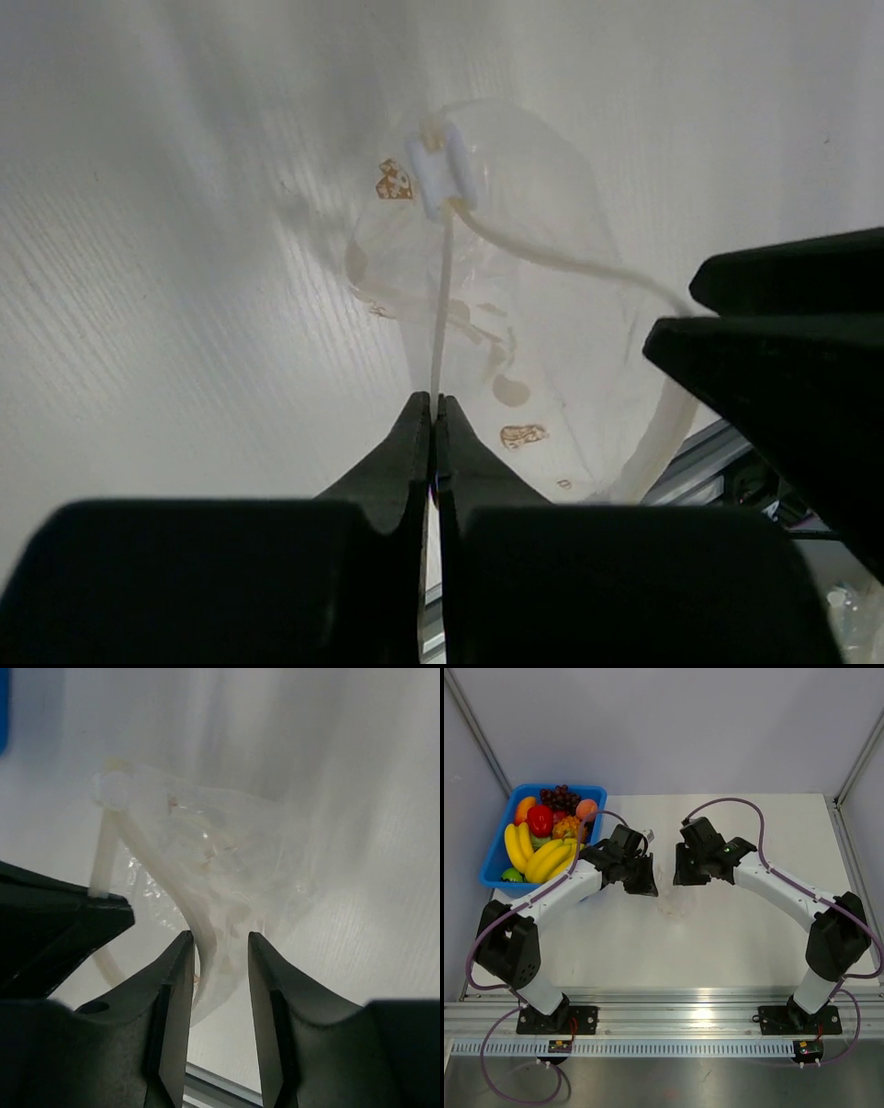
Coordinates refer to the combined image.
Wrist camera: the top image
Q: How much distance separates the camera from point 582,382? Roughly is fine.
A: About 35 cm
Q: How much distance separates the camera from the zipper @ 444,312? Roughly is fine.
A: About 27 cm
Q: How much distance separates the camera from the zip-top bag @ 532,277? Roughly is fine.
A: About 30 cm
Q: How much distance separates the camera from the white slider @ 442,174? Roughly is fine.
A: About 25 cm
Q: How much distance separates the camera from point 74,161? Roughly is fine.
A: About 19 cm
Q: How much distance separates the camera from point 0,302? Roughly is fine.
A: About 19 cm
